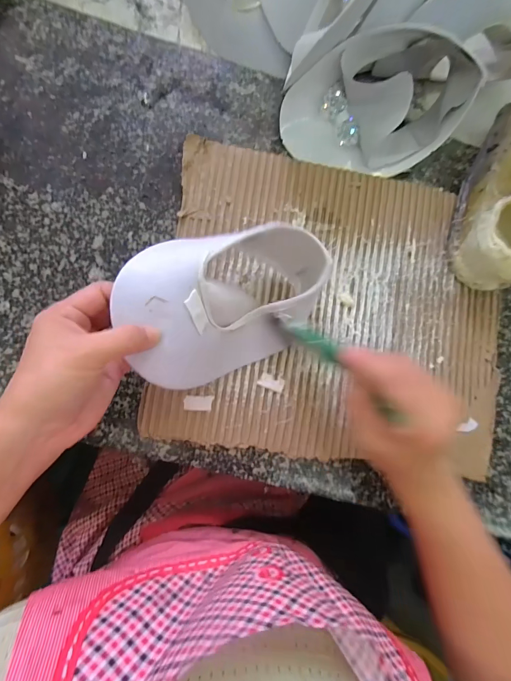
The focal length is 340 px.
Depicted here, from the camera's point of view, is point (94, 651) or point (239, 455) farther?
point (239, 455)

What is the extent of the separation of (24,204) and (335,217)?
11.18 inches

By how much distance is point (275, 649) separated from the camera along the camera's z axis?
6.97 inches

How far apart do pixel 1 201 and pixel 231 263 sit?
0.210 m

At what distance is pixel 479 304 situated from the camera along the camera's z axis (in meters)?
0.336

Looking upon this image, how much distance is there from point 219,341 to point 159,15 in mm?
364

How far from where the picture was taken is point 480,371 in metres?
0.328

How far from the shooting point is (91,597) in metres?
0.195

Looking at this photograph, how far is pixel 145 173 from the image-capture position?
0.316 meters

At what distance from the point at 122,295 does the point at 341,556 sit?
0.476 meters

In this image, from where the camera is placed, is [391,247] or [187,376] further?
[391,247]

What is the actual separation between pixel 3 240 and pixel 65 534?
0.315 meters

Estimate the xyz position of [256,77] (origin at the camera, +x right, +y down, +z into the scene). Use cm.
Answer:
(0.1, -26.2, 33.7)

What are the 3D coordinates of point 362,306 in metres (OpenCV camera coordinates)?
(0.101, -0.033, 0.322)

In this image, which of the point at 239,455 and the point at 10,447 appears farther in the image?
the point at 239,455

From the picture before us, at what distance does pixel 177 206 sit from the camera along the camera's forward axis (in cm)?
31.7

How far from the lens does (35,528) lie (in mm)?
412

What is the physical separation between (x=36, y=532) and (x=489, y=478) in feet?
1.679

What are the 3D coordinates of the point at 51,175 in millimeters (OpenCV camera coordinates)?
(-184, -149, 306)

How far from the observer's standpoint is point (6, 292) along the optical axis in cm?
29.3

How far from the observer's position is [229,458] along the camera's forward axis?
0.301m

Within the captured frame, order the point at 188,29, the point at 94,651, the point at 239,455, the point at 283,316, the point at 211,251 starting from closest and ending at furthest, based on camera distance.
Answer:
the point at 94,651 → the point at 211,251 → the point at 283,316 → the point at 239,455 → the point at 188,29

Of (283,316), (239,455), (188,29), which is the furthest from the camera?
(188,29)
